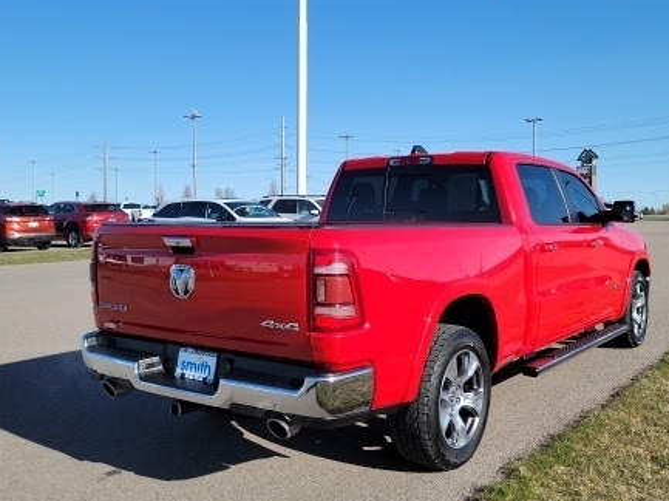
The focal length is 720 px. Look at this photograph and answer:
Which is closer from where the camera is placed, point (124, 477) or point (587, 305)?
point (124, 477)

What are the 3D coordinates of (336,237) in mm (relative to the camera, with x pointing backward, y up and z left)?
(-3443, 64, -9)

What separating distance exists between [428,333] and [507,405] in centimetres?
189

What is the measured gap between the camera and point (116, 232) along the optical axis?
4.43m

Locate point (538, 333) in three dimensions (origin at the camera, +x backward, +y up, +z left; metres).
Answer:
(-5.15, -0.60, -1.48)

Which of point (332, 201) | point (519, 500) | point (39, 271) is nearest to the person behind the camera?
point (519, 500)

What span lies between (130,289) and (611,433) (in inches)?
123

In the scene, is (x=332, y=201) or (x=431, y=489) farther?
(x=332, y=201)

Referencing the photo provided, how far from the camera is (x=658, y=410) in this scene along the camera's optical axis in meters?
4.99

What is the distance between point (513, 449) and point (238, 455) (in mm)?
1730

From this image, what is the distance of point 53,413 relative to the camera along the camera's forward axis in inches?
218

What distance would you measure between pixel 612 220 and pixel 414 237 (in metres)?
3.26

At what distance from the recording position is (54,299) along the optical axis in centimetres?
1216

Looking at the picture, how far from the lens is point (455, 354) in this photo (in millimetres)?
4106

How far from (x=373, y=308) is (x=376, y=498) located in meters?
1.06

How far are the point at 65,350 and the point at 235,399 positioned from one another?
500 centimetres

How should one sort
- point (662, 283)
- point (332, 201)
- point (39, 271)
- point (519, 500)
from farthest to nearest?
point (39, 271) → point (662, 283) → point (332, 201) → point (519, 500)

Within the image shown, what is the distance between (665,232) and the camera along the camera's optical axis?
36770 millimetres

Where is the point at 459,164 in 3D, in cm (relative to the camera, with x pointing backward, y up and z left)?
(-533, 64, -94)

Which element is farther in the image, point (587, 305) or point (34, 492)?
point (587, 305)

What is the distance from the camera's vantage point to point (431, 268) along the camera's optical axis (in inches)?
156

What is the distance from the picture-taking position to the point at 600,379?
6.15 meters

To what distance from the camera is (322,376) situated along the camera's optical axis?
3.40 metres
